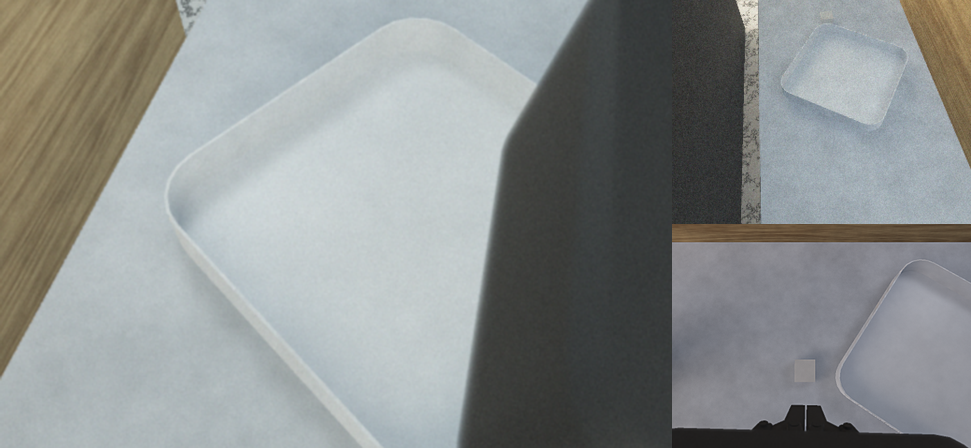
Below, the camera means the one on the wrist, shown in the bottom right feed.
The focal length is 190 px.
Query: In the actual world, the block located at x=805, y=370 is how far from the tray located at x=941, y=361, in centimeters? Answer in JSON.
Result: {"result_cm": 27}
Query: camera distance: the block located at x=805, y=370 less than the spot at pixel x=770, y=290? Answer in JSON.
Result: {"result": true}
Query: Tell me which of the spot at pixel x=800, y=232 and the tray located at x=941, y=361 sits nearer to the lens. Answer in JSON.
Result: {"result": "tray located at x=941, y=361"}
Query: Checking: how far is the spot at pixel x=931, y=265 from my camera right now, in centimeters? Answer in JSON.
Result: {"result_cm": 41}
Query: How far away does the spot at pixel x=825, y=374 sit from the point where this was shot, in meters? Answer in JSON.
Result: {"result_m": 0.38}
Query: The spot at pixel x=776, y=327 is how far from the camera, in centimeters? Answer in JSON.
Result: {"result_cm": 39}
